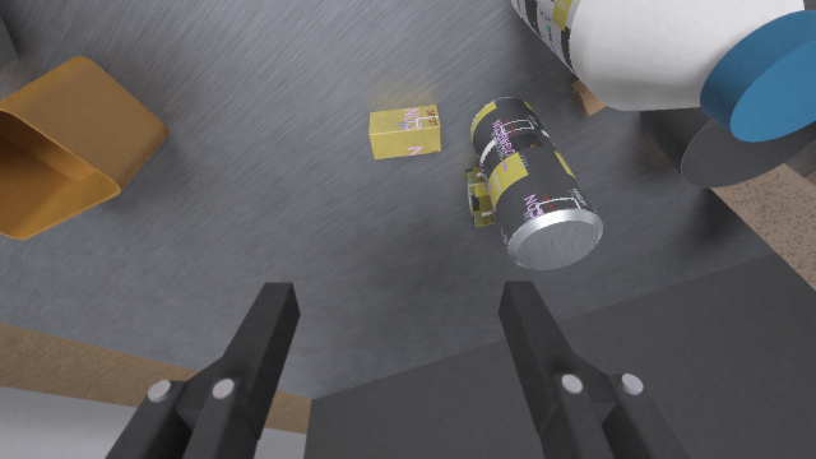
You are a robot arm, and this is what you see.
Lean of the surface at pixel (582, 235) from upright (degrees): 90
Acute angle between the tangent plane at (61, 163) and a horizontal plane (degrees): 1
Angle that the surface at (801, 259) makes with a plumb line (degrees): 0
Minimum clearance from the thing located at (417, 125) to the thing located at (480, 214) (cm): 5.2
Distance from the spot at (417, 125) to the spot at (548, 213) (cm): 11.9
